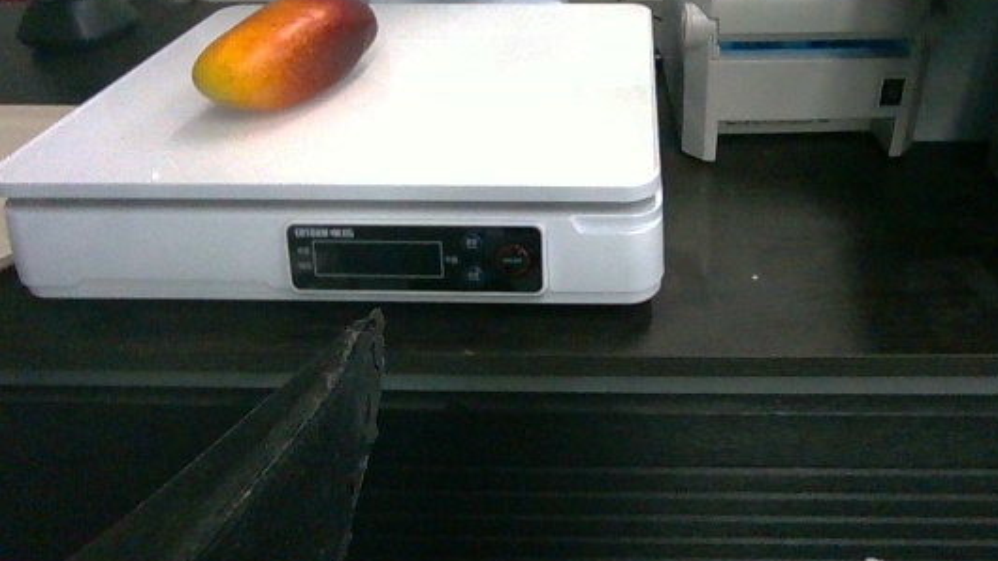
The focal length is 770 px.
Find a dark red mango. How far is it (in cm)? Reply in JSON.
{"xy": [283, 49], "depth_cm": 42.9}
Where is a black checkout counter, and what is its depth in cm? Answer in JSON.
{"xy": [827, 266], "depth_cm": 46.5}
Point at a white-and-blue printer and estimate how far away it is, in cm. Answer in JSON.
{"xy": [799, 10], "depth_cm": 51.3}
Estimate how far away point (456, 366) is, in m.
0.402
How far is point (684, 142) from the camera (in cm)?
57.9
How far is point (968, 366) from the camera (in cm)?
40.1
